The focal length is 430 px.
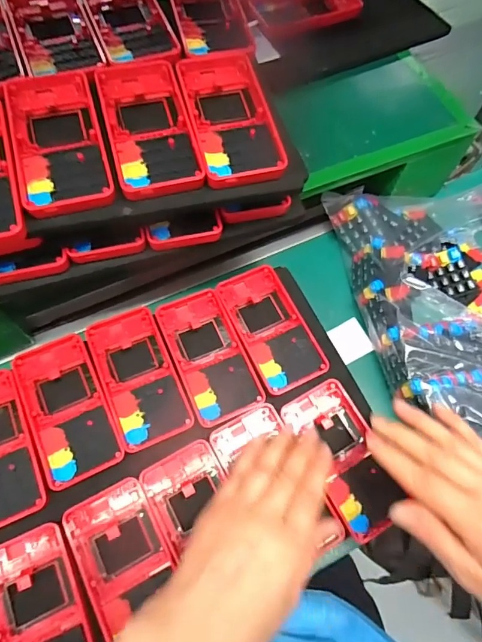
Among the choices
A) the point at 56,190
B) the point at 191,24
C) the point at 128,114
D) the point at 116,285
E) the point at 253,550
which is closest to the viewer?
the point at 253,550

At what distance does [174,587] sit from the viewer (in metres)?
0.26

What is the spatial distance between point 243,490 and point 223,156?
0.24m

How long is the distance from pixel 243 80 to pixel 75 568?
1.324 ft

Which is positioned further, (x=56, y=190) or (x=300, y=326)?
(x=300, y=326)

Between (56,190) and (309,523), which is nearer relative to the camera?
(309,523)

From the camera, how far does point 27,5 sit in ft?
1.28

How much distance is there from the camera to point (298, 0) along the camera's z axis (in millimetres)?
501

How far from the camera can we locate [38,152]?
0.32 meters

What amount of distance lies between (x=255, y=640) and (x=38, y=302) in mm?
356

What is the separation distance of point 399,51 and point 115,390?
496 millimetres

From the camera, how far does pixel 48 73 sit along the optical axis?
0.35 meters

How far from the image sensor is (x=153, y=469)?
0.34 meters

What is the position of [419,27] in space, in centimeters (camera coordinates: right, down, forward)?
(21.6, -35.5, 51.8)

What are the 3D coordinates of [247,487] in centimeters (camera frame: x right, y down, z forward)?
(0.5, 11.5, 29.4)

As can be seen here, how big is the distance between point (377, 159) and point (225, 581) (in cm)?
39.0

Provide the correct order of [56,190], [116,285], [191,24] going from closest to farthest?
1. [56,190]
2. [191,24]
3. [116,285]

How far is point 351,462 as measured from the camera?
36.2cm

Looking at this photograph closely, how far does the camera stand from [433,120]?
0.45m

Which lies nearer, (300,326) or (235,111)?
(235,111)

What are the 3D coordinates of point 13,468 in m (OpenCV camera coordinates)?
(-0.179, 0.116, 0.337)

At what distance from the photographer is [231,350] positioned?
0.40 m
